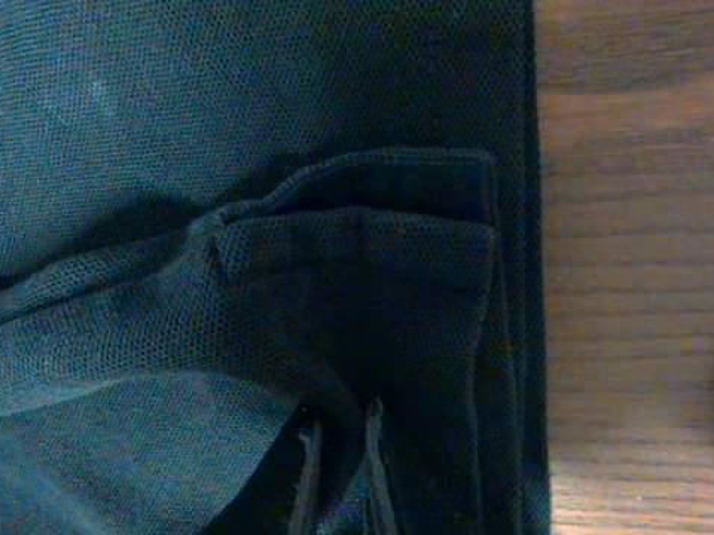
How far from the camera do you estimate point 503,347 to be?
8.5 centimetres

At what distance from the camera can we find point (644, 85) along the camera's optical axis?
7.5 centimetres

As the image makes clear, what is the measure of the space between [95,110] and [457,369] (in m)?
0.08

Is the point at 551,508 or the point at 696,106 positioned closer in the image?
the point at 696,106

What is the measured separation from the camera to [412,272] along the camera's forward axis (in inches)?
3.30

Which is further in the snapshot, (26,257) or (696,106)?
(26,257)

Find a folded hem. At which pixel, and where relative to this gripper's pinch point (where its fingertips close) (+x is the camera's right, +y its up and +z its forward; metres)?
(362, 237), offset (0.004, 0.040, -0.011)

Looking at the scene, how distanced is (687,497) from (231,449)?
8.9cm

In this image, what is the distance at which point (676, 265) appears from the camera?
0.266 ft

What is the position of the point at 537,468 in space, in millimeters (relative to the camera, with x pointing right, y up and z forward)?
(34, -38, 92)

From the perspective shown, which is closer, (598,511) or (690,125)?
(690,125)

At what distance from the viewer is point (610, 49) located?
74mm

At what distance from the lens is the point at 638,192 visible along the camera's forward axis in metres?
0.08

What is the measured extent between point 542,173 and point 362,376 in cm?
4.8

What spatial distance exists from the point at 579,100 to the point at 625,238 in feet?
0.08

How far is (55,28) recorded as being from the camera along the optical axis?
3.29 inches

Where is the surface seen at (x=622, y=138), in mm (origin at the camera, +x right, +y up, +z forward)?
(42, 20, 77)

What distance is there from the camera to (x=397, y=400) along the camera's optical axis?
3.51 inches
